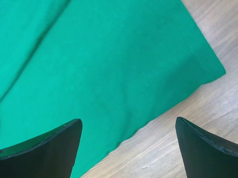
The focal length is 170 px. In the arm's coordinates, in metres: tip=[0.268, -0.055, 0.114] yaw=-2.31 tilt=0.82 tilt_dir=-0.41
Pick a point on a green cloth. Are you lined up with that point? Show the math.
Green cloth: at (104, 62)
Where the gripper would land if lowered straight down: (151, 107)
Gap right in the image: about -0.071 m
Gap up in the image: about 0.067 m
Image right, in the arm's axes = (cos(yaw), sin(yaw)) = (cos(-2.31), sin(-2.31)) = (-0.674, -0.739)
Image up, in the arm's axes = (-sin(yaw), cos(yaw)) = (0.739, -0.674)
Move = gap right * image right + gap up * image up = -0.071 * (-0.674, -0.739) + 0.067 * (0.739, -0.674) = (0.097, 0.007) m
New position = tip + move = (0.268, -0.055) + (0.097, 0.007) = (0.365, -0.048) m
Length of the move = sqrt(0.097^2 + 0.007^2) = 0.097 m
Lined up (within 0.02 m)? 0.097 >= 0.02, so no
